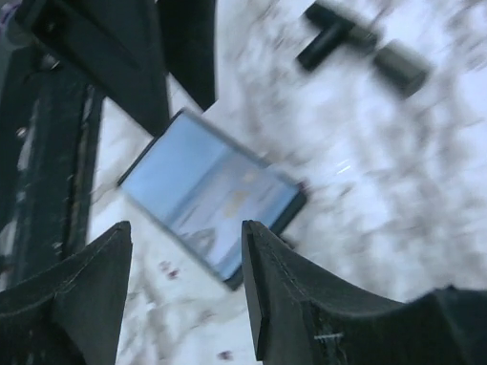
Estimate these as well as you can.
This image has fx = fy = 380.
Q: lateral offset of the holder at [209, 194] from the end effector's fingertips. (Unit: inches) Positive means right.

0.5

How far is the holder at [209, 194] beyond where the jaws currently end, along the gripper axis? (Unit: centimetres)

12.3

